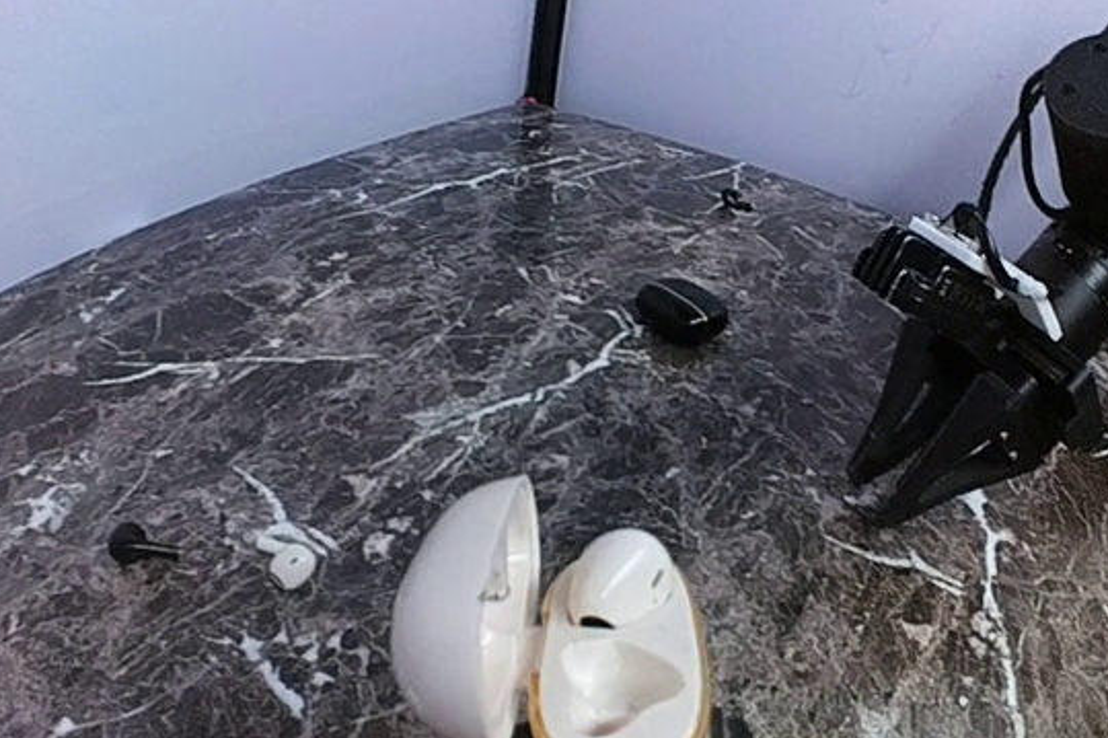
Looking at the white earbud at <621, 580>, how wide is it?
1.5 centimetres
depth check: the white earbud at <621, 580> vs the case lid at <467, 597>, which is farther
The white earbud
